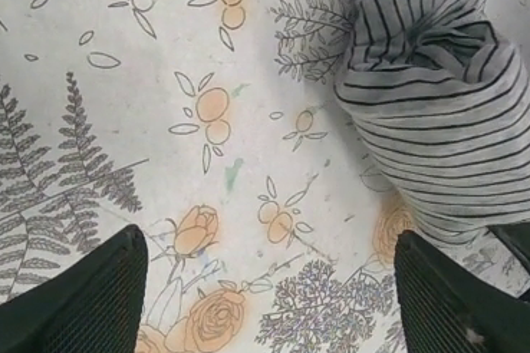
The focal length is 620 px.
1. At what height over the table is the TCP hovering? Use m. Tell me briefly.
I'd estimate 0.061 m.
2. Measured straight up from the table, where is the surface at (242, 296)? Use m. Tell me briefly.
It's 0.000 m up.
